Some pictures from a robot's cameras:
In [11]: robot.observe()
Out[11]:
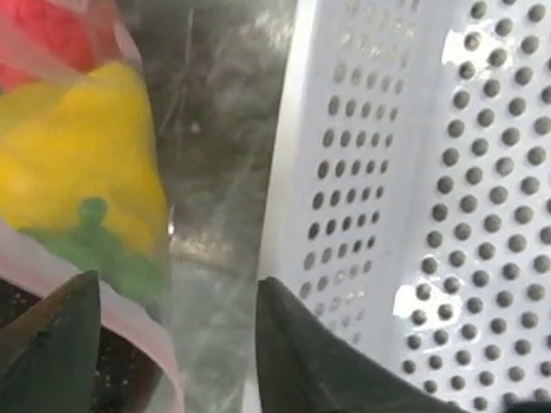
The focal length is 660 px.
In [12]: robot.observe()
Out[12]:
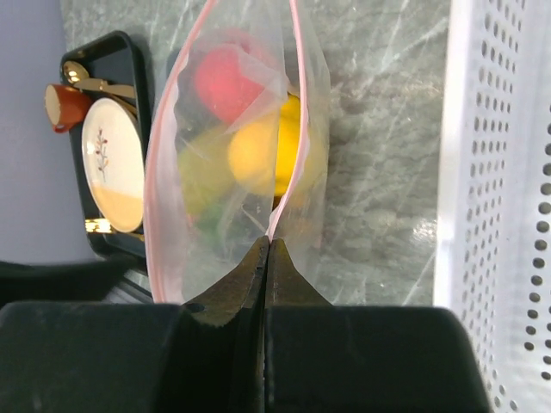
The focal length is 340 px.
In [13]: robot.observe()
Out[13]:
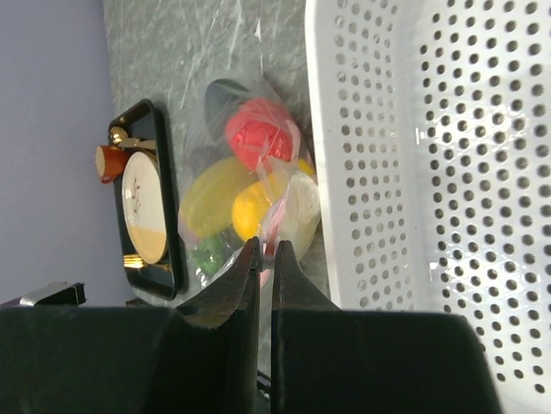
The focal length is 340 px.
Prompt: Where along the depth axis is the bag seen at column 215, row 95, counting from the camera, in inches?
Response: 13.7 in.

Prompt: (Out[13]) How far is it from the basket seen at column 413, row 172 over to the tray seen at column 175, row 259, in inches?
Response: 16.7 in.

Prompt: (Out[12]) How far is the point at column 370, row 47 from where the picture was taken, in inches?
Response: 10.2 in.

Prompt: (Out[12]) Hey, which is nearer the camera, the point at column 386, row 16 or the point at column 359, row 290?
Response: The point at column 386, row 16.

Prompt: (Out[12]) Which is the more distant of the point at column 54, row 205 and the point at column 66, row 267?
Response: The point at column 54, row 205.

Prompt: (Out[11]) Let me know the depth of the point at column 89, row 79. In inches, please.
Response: 9.8 in.

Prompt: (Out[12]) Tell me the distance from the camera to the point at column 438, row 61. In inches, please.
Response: 9.1 in.

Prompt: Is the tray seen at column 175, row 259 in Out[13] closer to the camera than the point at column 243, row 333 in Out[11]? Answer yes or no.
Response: No.

